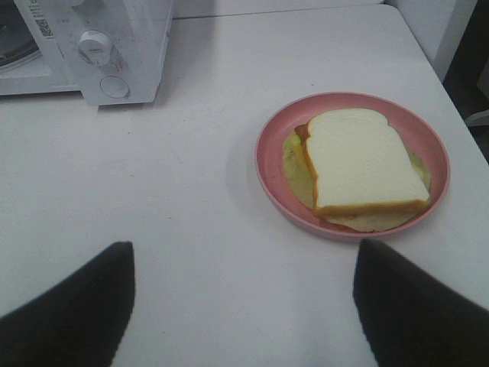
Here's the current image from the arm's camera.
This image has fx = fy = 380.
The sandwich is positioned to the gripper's right.
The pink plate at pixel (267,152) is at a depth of 0.453 m.
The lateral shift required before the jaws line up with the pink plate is 0.033 m right.
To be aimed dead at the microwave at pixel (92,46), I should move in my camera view up.
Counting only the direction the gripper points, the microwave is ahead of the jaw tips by 0.359 m.
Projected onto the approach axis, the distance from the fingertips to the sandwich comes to 0.266 m.
